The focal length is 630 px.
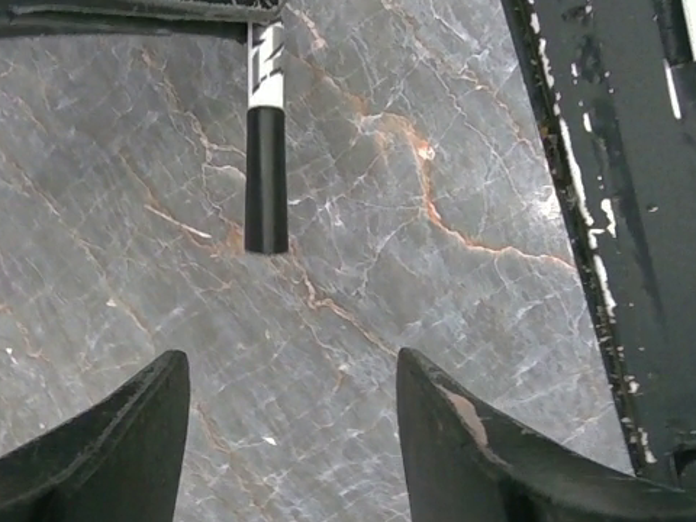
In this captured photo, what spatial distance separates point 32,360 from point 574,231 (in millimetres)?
278

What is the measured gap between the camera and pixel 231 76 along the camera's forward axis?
0.864 feet

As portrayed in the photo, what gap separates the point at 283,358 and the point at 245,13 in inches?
6.78

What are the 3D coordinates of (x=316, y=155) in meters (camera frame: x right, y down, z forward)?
(-0.014, -0.044, 0.267)

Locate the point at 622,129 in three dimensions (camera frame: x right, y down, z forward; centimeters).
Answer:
(10.2, -4.9, 24.5)

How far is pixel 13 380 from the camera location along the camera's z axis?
332 mm

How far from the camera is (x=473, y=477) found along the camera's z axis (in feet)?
0.273

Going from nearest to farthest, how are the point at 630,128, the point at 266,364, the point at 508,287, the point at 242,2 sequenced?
1. the point at 242,2
2. the point at 630,128
3. the point at 508,287
4. the point at 266,364

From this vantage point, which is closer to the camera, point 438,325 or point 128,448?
point 128,448

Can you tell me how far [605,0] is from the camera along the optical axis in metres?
0.234

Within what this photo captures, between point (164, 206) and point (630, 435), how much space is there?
23.2 cm

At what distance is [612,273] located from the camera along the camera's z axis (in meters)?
0.261

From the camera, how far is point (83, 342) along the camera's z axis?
316 mm

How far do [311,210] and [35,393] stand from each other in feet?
0.631

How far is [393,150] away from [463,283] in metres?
0.064

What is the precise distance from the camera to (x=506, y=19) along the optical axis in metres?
0.241

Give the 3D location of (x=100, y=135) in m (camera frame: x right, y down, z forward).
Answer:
(-0.114, -0.058, 0.281)

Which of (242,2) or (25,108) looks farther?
(25,108)

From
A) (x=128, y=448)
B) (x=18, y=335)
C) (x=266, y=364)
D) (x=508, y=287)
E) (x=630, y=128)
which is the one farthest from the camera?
(x=18, y=335)

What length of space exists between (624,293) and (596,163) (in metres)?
0.055

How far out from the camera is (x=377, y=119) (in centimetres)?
25.9

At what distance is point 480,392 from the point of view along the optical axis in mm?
287
